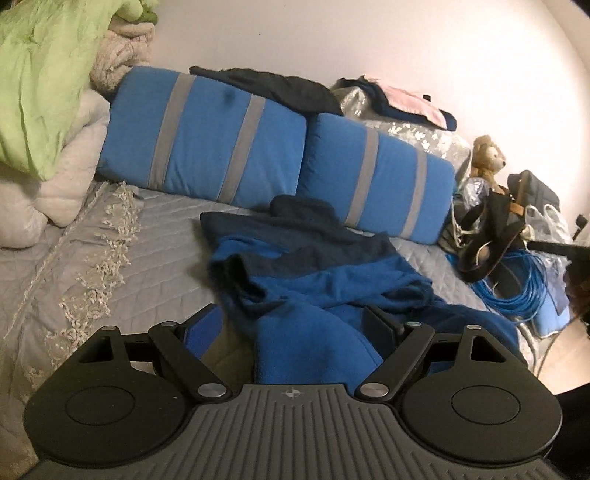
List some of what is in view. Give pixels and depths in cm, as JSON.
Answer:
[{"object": "bed", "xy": [147, 236], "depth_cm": 48.5}]

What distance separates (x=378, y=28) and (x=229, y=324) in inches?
45.61

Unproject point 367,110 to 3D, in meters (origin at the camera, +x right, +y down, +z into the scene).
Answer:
(0.247, -0.457, 0.812)

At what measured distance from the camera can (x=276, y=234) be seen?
57.7cm

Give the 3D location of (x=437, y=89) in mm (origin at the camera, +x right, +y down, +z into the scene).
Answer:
(642, -707, 956)

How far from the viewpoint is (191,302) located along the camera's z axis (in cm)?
38.4

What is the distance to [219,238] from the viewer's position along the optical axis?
0.507m

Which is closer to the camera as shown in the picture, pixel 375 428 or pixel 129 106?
pixel 375 428

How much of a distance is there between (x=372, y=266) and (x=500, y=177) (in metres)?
1.175

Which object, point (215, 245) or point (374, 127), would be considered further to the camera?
point (374, 127)

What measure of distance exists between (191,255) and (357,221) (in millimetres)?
514

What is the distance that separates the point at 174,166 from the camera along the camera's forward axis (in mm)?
606

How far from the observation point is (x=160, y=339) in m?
0.083

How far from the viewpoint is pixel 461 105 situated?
0.997 metres

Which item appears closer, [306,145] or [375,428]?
[375,428]

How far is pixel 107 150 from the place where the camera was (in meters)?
0.512

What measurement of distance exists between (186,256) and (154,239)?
8.3cm

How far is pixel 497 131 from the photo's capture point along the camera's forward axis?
1.073m
